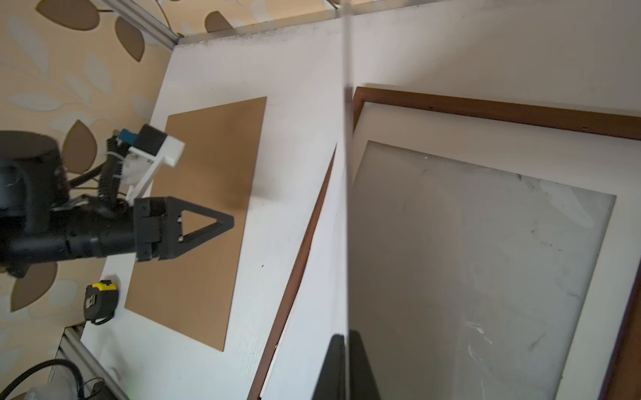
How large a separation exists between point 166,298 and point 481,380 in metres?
0.520

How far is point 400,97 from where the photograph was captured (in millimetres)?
323

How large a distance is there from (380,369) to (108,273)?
0.665 meters

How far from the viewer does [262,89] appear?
48.0cm

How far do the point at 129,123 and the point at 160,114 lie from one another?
0.120 metres

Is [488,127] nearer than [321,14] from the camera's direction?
Yes

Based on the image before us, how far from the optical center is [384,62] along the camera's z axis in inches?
13.98

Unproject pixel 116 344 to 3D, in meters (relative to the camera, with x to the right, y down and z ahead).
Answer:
(-0.417, 0.280, 0.560)

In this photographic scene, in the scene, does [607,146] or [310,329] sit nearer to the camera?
[607,146]

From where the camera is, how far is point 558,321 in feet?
0.674

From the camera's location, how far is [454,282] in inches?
10.05

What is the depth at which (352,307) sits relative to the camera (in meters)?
0.309

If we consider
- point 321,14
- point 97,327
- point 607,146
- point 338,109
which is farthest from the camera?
point 97,327

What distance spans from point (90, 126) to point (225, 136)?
0.386m

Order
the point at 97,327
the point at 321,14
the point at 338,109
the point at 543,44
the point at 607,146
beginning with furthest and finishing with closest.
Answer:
the point at 97,327
the point at 321,14
the point at 338,109
the point at 543,44
the point at 607,146

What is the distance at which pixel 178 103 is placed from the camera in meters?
0.624

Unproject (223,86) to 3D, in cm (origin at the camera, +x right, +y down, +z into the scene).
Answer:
(-19.7, -22.0, 54.6)

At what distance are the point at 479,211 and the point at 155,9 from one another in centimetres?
80.3

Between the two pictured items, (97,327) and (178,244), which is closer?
(178,244)

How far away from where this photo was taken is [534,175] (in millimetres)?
236

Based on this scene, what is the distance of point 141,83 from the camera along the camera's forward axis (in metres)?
0.714

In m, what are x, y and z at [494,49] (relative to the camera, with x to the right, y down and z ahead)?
(0.207, -0.168, 0.281)

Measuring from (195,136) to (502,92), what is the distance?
0.550m
